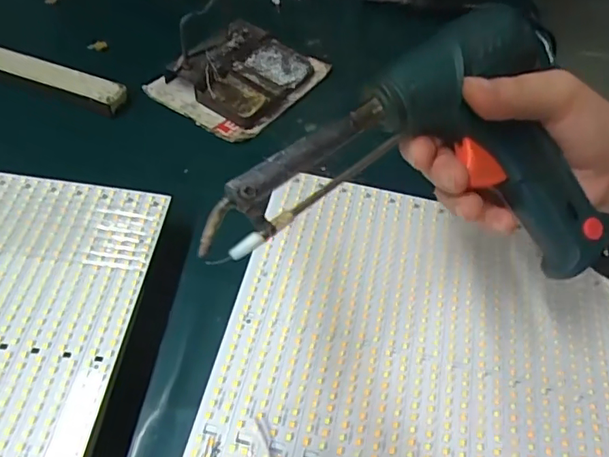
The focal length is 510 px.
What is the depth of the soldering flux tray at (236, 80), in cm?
49.7
